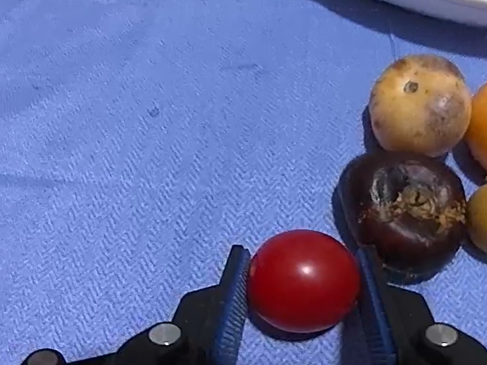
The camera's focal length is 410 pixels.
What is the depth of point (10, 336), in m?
0.105
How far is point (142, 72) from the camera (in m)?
0.187
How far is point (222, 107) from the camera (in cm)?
17.6
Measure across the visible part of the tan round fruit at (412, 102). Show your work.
Actual size ≈ 4.0 cm
Edges: (370, 96), (471, 112)
Size in pixels = √((471 - 370)² + (112 - 96)²) = 102 px
